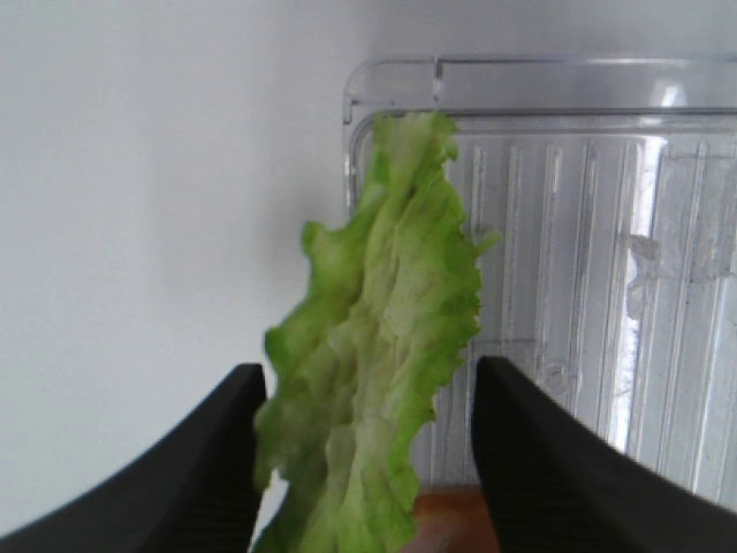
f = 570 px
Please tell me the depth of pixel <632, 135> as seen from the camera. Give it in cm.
17 cm
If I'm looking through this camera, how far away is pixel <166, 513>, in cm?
7 cm
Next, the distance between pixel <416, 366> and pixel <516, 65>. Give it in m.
0.09 m
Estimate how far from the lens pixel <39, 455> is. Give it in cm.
19 cm
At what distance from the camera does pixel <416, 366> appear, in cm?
16 cm
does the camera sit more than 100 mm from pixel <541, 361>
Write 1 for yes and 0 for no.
1
